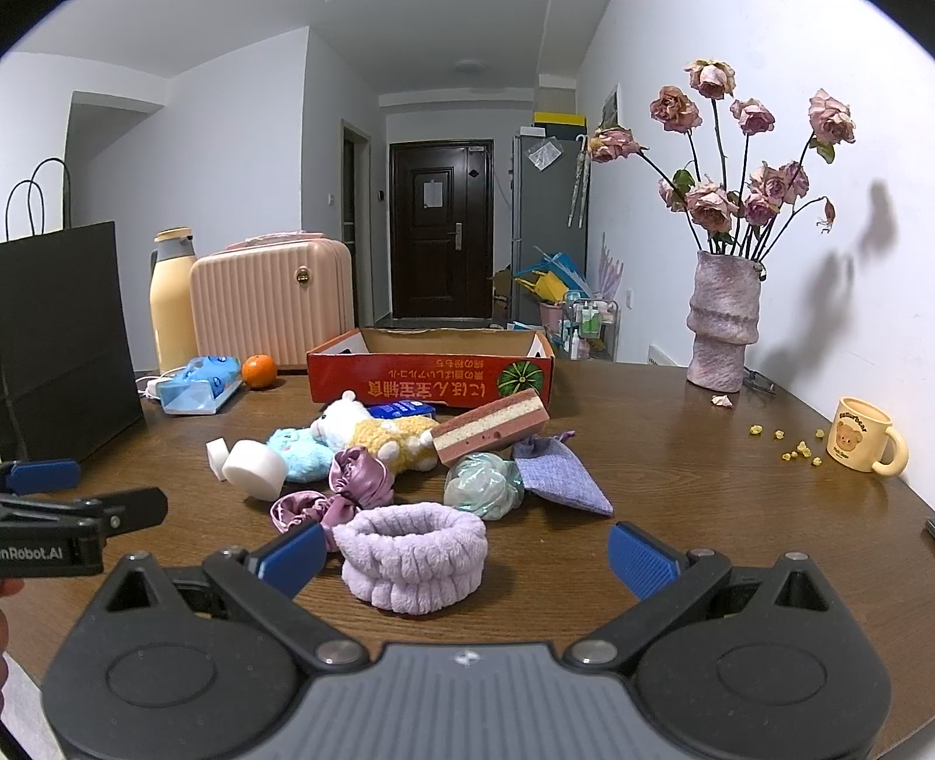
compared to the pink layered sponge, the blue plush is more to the left in this shot.
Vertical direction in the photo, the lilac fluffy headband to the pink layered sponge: up.
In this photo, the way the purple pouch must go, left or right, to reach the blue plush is left.
